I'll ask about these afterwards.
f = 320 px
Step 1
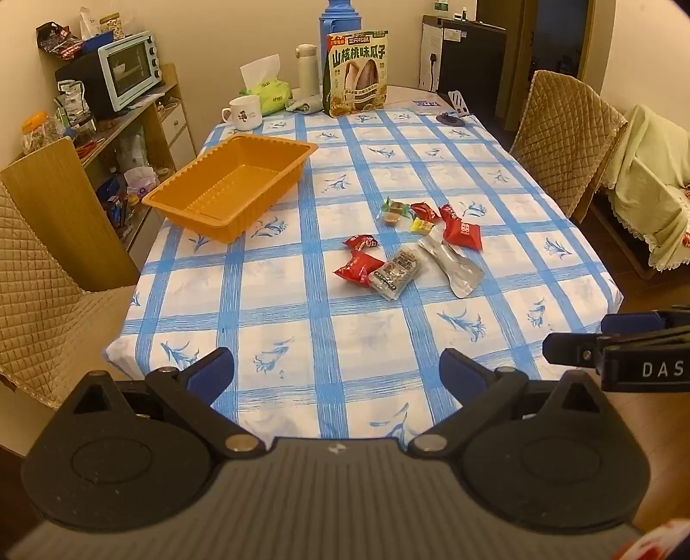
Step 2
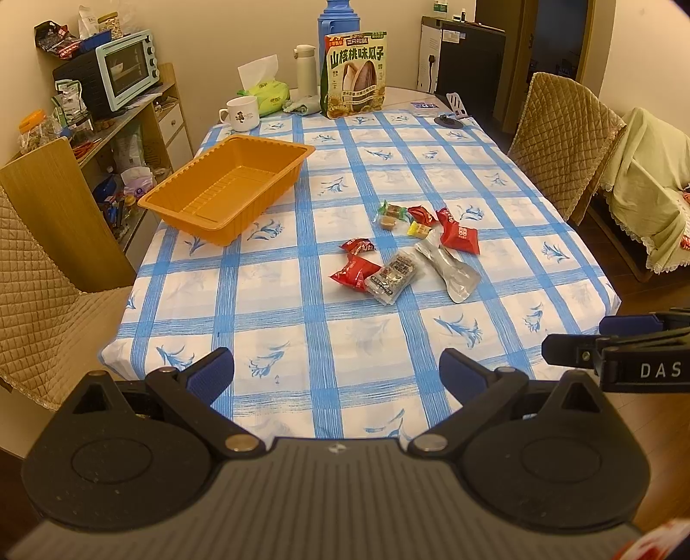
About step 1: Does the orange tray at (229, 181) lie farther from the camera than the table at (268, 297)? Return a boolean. True
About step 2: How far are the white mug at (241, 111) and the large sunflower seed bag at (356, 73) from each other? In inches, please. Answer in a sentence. The segment joining the white mug at (241, 111) and the large sunflower seed bag at (356, 73) has a length of 12.7 in.
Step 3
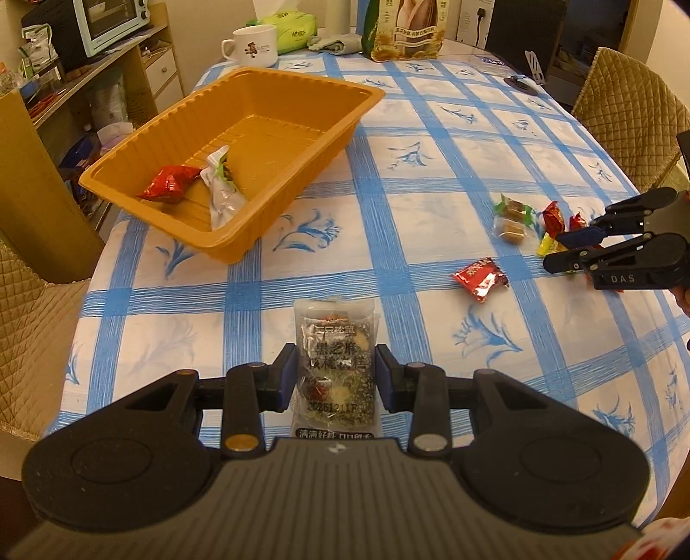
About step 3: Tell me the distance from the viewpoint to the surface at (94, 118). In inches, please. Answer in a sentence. The surface at (94, 118) appears at a camera distance of 33.3 in.
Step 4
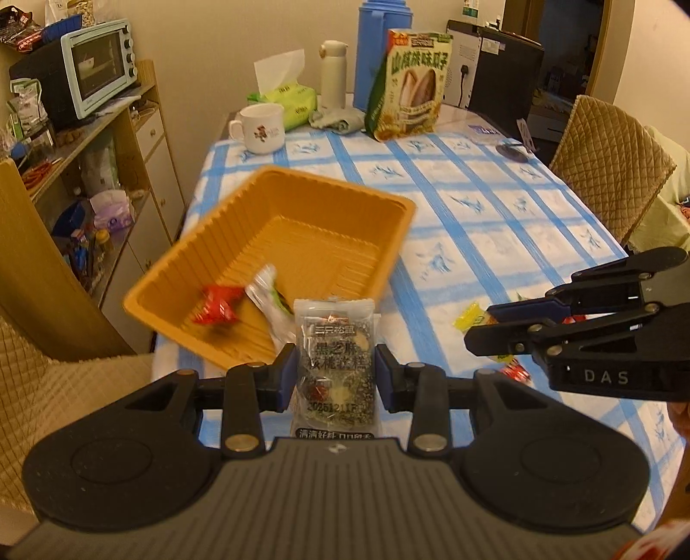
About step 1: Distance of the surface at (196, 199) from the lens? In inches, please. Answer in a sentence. The surface at (196, 199) is at a depth of 22.5 in.
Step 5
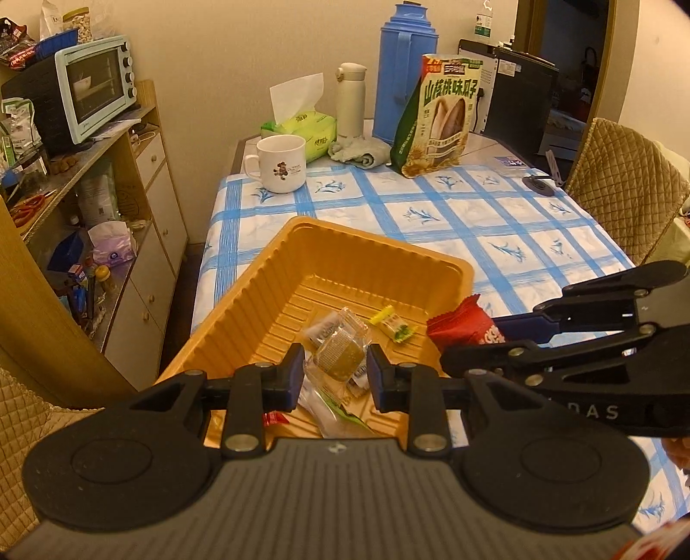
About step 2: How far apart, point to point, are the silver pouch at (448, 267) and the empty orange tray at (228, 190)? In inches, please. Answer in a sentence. distance from the silver pouch at (448, 267) to the empty orange tray at (228, 190) is roughly 16.9 in
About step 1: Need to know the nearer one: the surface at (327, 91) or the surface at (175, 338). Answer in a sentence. Measured from the camera, the closer of the surface at (327, 91) and the surface at (175, 338) is the surface at (175, 338).
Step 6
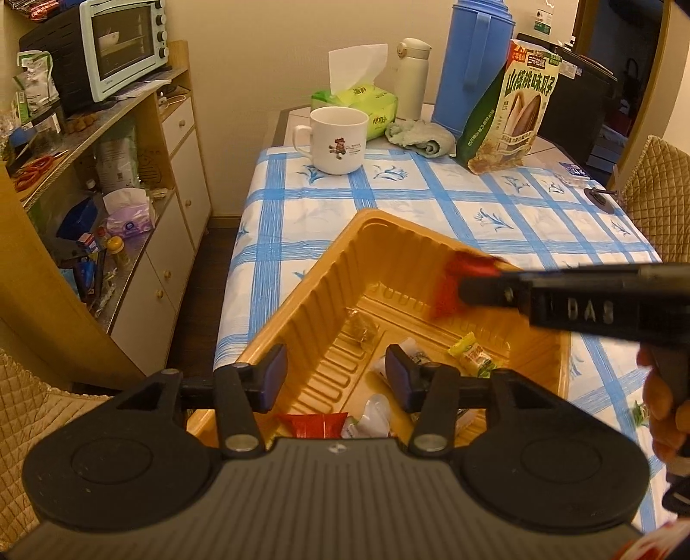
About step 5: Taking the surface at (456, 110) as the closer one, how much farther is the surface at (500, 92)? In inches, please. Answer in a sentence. Behind the surface at (456, 110), at a greater camera distance, sits the surface at (500, 92), by 12.8 in.
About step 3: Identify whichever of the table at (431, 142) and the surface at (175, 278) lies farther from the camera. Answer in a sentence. Between the surface at (175, 278) and the table at (431, 142), the one that lies farther from the camera is the table at (431, 142).
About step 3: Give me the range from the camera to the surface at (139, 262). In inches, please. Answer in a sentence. The distance between the lens and the surface at (139, 262) is 10.1 in.
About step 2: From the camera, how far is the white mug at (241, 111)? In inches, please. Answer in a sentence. The camera's distance to the white mug at (241, 111) comes out to 28.9 in.
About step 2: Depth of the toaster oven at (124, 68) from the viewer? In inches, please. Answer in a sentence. Seen from the camera, the toaster oven at (124, 68) lies at a depth of 36.5 in.
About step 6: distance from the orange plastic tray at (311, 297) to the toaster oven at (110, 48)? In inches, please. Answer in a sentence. A straight line from the orange plastic tray at (311, 297) to the toaster oven at (110, 48) would be 35.8 in long.
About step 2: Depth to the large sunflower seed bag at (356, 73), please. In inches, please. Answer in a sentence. The depth of the large sunflower seed bag at (356, 73) is 29.2 in.
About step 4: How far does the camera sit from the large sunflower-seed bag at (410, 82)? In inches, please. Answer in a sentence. The large sunflower-seed bag at (410, 82) lies at roughly 21.7 in from the camera.
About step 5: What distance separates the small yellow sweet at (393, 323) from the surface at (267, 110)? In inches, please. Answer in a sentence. The real-world distance between the small yellow sweet at (393, 323) and the surface at (267, 110) is approximately 43.1 in.
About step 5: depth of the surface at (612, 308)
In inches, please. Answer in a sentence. The depth at the surface at (612, 308) is 4.8 in.
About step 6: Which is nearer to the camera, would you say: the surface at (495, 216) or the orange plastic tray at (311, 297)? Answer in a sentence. Between the orange plastic tray at (311, 297) and the surface at (495, 216), the nearer to the camera turns out to be the orange plastic tray at (311, 297).
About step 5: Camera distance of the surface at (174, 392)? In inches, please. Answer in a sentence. The surface at (174, 392) appears at a camera distance of 3.3 in.
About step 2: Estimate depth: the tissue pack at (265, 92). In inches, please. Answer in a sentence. Along the camera's viewing axis, the tissue pack at (265, 92) is 32.4 in out.
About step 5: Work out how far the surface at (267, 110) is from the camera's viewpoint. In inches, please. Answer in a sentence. In camera coordinates, the surface at (267, 110) has a depth of 44.0 in.
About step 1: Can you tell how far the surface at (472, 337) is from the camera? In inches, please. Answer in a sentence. The surface at (472, 337) lies at roughly 14.3 in from the camera.
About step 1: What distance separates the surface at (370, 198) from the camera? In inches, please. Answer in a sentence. Judging by eye, the surface at (370, 198) is 21.7 in from the camera.
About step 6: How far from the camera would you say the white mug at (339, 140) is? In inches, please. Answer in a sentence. The estimated depth of the white mug at (339, 140) from the camera is 15.8 in.
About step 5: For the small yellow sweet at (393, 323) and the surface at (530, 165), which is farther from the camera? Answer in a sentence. Of the small yellow sweet at (393, 323) and the surface at (530, 165), the more distant from the viewpoint is the surface at (530, 165).
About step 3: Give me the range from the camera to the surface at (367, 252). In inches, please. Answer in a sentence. From where the picture was taken, the surface at (367, 252) is about 10.4 in away.
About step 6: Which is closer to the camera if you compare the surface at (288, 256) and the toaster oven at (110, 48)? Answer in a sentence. Looking at the surface at (288, 256) and the toaster oven at (110, 48), what sits nearer the lens is the surface at (288, 256).
